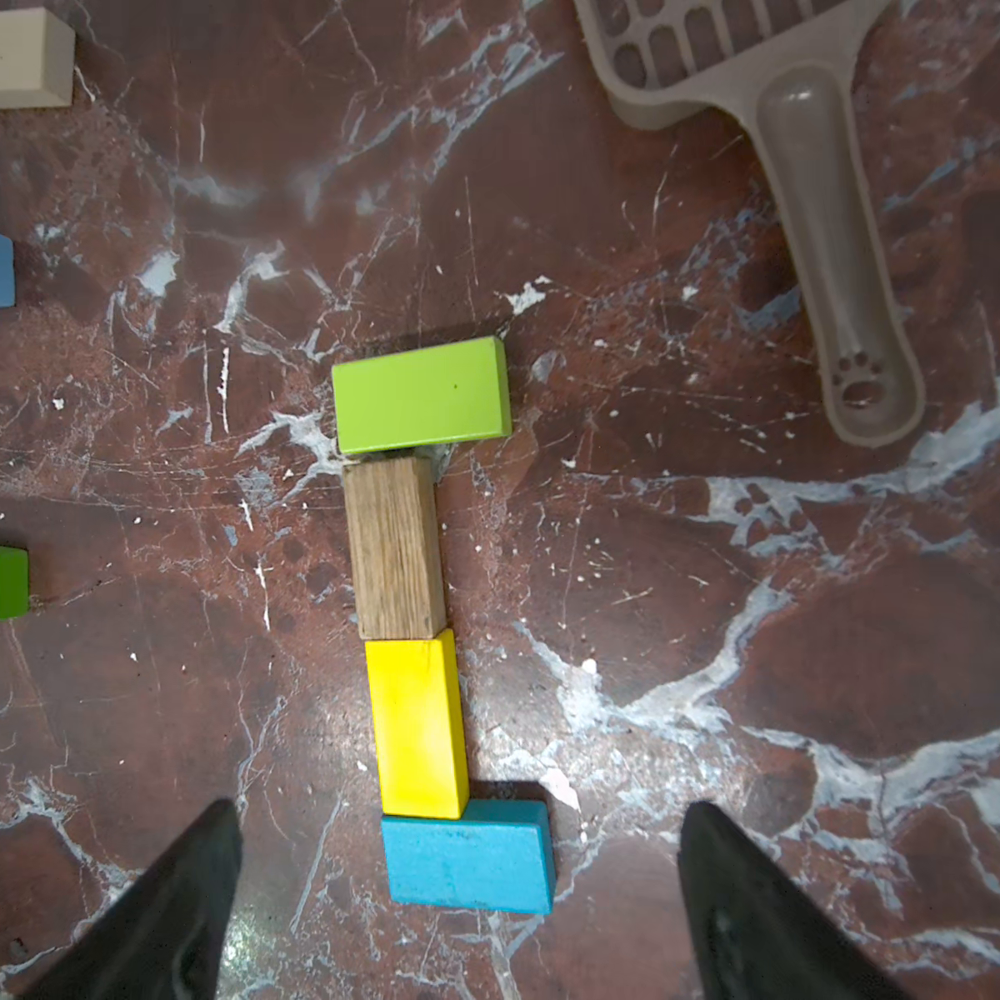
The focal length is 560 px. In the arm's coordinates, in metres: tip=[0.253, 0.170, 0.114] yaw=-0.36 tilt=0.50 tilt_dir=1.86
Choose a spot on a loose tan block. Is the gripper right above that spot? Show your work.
Loose tan block: at (10, 59)
Going straight down, the gripper lands at: (559, 636)
Gap right in the image ~ -0.229 m
Gap up in the image ~ 0.213 m
Image right, in the arm's axes = (cos(yaw), sin(yaw)) = (cos(-0.36), sin(-0.36)) = (0.936, -0.352)
Image up, in the arm's axes = (-sin(yaw), cos(yaw)) = (0.352, 0.936)
Move = gap right * image right + gap up * image up = -0.229 * (0.936, -0.352) + 0.213 * (0.352, 0.936) = (-0.139, 0.280) m
Target = tip + move = (0.253, 0.170) + (-0.139, 0.280) = (0.114, 0.450) m
Length of the move = sqrt((-0.139)**2 + 0.280**2) = 0.313 m
Lined up (within 0.02 m)? 0.313 >= 0.02, so no
